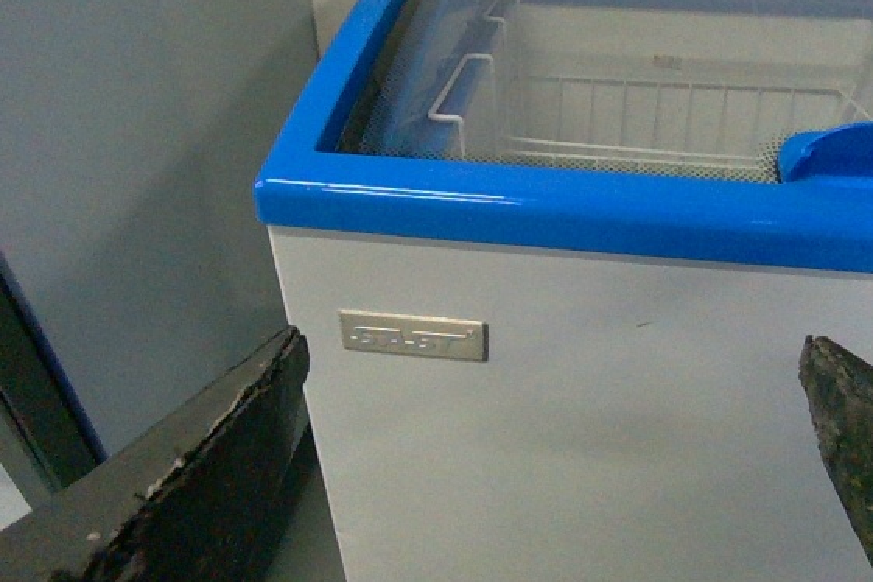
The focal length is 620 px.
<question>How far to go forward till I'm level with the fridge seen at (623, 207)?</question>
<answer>13.6 cm</answer>
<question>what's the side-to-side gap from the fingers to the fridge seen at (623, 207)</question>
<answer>right: 4.0 cm</answer>
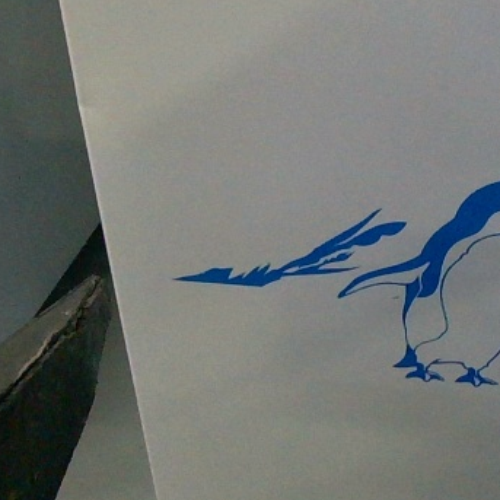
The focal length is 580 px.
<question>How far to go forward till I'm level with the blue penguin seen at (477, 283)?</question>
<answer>12.9 cm</answer>
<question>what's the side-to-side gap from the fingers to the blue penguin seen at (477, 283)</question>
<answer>right: 7.8 cm</answer>
